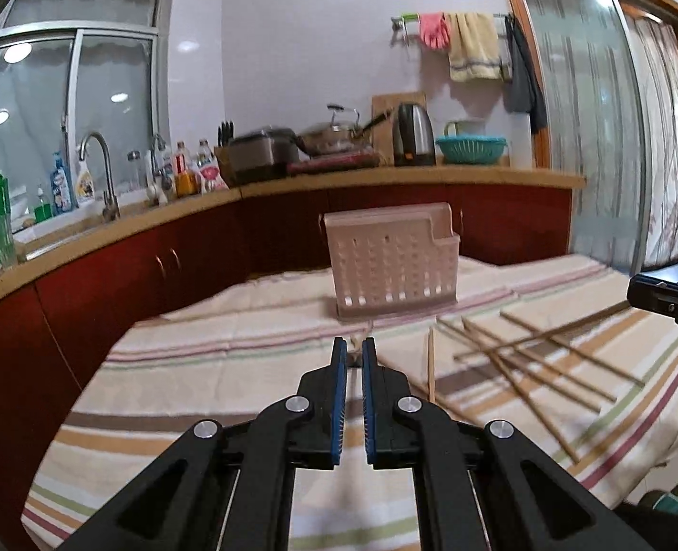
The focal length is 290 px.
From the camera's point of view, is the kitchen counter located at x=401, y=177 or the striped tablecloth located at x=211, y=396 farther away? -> the kitchen counter
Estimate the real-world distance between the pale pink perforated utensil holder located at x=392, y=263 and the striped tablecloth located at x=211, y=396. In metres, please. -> 0.279 metres
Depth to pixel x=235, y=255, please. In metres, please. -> 1.008 metres
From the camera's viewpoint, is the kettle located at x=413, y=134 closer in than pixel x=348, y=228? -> no
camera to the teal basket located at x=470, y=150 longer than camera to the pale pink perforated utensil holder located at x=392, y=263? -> yes
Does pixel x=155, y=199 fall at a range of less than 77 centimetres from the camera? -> no
